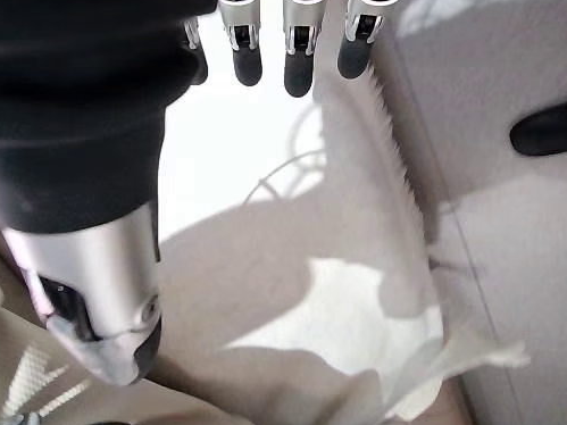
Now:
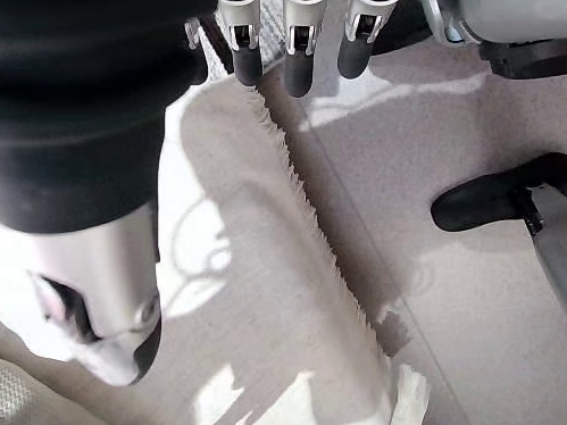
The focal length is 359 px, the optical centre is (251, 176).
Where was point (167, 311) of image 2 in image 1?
[245, 184]
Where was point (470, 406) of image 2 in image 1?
[507, 331]
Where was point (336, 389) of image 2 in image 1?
[386, 283]
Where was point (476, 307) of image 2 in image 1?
[536, 238]
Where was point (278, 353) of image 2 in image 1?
[338, 241]
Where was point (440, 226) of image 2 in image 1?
[517, 150]
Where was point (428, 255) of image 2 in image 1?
[496, 180]
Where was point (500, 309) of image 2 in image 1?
[562, 243]
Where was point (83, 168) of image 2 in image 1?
on the gripper
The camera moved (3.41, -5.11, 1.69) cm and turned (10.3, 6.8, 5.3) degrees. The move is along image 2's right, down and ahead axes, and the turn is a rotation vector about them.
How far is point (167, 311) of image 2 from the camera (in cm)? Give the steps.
In image 1: (245, 184)
Lens distortion: small
With the camera's turn undone = (245, 184) rotated by (-10.3, -6.8, -5.3) degrees = (205, 252)
Shift in y = 252 - 311 = -59 px
Pixels from centre = 252 - 176 = 76 px
Depth = (focal length * move down - pixels from centre * move ahead) / shift = (359 * (-5.11) - 76 * 1.69) / (-59) = (-1834.49 - 128.44) / (-59) = -1962.93 / (-59) = 33.3 cm
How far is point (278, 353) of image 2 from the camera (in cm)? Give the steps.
In image 1: (338, 241)
Lens distortion: small
With the camera's turn undone = (338, 241) rotated by (-10.3, -6.8, -5.3) degrees = (306, 302)
Shift in y = 302 - 353 = -51 px
Pixels from centre = 302 - 176 = 126 px
Depth = (focal length * move down - pixels from centre * move ahead) / shift = (359 * (-5.11) - 126 * 1.69) / (-51) = (-1834.49 - 212.94) / (-51) = -2047.43 / (-51) = 40.1 cm
